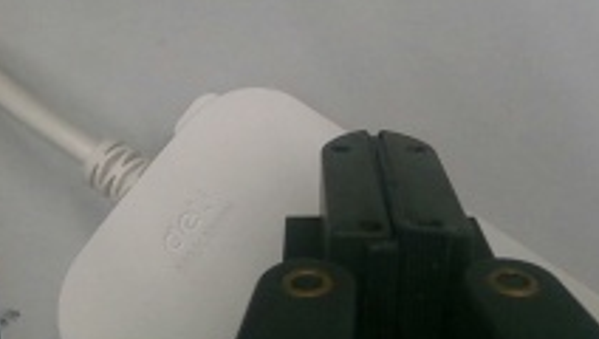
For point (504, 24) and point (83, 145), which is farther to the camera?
point (504, 24)

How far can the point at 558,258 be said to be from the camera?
15.2 cm

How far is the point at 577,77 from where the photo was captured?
0.547ft

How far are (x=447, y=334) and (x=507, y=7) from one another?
0.125m

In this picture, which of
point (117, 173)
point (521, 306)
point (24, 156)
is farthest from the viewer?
point (24, 156)

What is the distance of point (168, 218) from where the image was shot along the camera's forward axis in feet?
0.411

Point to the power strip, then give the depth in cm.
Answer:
(190, 241), 12.4 cm

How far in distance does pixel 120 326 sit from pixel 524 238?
98 millimetres

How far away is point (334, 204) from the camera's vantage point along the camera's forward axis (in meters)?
0.083

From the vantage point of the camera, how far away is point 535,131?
0.533 ft

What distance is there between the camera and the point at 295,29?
6.82 inches

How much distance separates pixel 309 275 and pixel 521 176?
0.103 metres

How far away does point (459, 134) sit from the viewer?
16.3 centimetres

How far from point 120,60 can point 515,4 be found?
114 millimetres

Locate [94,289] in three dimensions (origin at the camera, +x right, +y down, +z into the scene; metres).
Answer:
(-0.040, 0.023, 0.121)

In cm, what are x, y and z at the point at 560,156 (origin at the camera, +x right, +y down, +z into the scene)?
(6.9, -0.3, 16.0)

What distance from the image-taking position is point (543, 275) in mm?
73
